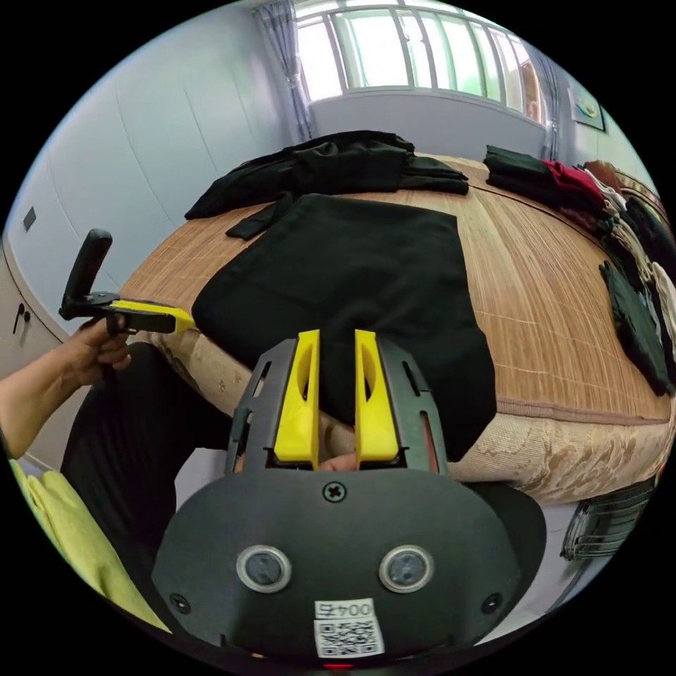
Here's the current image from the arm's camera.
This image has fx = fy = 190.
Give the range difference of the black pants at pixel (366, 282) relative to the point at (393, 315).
33 millimeters
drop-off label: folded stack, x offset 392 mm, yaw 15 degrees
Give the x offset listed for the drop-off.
The x offset is 392 mm.
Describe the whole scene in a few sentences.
A person is using hand-held grippers with yellow fingertips beside a bed covered by a woven tan mat. A large piece of black fabric is spread out in front, with more dark fabric behind it and a row of clothes on the right. A bright window with curtains is at the back of the room.
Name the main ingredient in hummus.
Chickpeas
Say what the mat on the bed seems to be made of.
It seems to be made of bamboo or a similar woven plant material.
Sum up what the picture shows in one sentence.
It is a fisheye view of a hand-held gripper facing black cloth laid out on a bed in a light-walled room.
